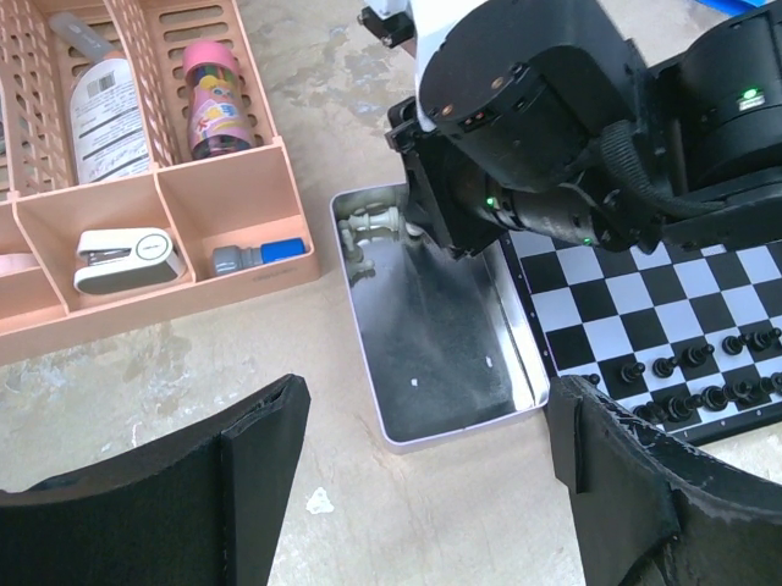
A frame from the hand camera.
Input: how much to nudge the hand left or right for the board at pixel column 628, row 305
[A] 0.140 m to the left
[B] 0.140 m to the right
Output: B
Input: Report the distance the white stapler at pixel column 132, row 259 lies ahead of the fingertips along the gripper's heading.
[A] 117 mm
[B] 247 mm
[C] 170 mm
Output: C
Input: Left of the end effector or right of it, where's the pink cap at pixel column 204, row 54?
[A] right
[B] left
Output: B
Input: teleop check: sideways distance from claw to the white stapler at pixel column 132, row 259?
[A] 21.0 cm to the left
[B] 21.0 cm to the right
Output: A
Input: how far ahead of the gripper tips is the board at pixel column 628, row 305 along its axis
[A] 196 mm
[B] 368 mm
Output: A
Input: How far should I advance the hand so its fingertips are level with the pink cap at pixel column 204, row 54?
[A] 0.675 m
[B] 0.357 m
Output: B
